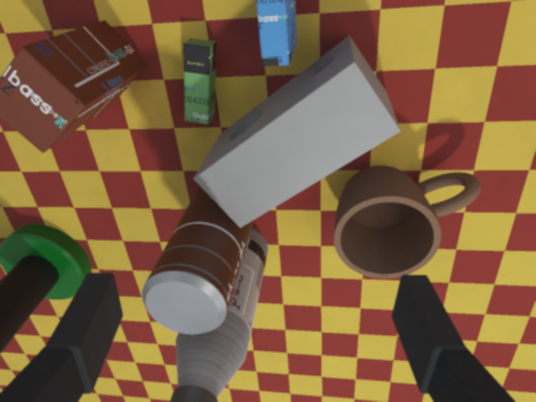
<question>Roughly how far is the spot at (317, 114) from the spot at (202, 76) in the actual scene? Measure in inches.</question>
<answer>~3.9 in</answer>
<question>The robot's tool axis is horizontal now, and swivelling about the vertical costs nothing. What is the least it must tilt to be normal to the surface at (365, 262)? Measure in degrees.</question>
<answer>~2°</answer>
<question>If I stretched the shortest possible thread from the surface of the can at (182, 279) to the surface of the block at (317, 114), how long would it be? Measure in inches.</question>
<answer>~0.2 in</answer>
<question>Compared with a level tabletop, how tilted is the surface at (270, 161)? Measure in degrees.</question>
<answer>~0°</answer>
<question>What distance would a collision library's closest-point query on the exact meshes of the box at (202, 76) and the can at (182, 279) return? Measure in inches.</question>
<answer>~1.8 in</answer>
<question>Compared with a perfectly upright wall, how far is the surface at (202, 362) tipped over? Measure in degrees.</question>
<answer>~21°</answer>
